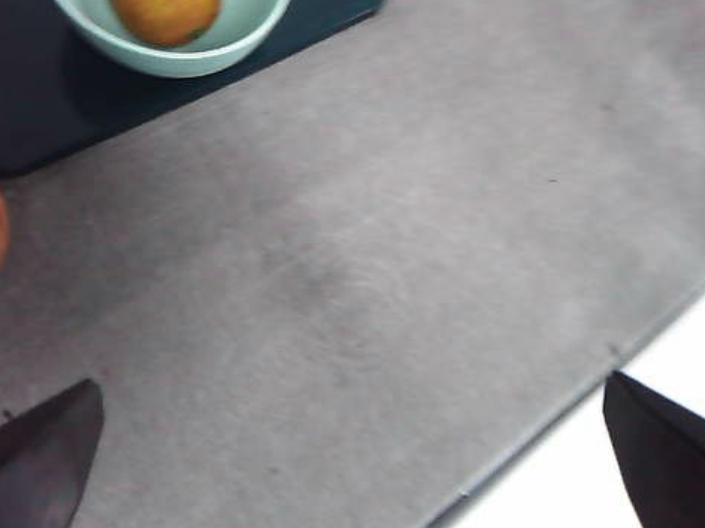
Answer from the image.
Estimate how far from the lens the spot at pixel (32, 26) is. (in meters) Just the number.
0.355
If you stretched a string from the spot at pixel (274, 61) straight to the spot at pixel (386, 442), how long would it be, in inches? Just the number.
8.7
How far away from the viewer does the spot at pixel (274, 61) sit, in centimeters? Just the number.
39.1
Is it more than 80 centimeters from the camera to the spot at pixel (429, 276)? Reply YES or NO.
NO
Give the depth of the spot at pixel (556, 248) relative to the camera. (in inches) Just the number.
16.0
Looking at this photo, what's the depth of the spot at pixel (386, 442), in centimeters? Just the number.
34.9
